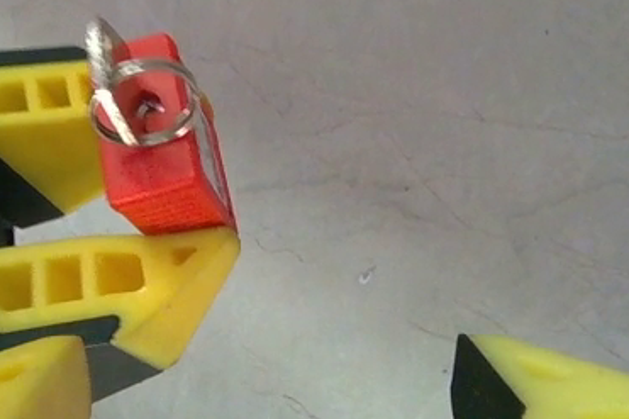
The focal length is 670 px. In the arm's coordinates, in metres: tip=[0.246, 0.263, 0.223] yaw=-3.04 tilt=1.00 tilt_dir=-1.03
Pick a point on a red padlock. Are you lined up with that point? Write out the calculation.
Red padlock: at (168, 185)
Spot straight below the gripper: (576, 388)
Gap right in the image ≈ -0.033 m
Gap up in the image ≈ 0.037 m
Image right, in the arm's axes = (cos(yaw), sin(yaw)) = (cos(-3.04), sin(-3.04)) = (-0.995, -0.101)
Image up, in the arm's axes = (-sin(yaw), cos(yaw)) = (0.101, -0.995)
Move = gap right * image right + gap up * image up = -0.033 * (-0.995, -0.101) + 0.037 * (0.101, -0.995) = (0.037, -0.033) m
New position = tip + move = (0.246, 0.263) + (0.037, -0.033) = (0.283, 0.230) m
Length of the move = sqrt(0.037^2 + (-0.033)^2) = 0.050 m
Lined up (within 0.02 m)? 0.050 >= 0.02, so no
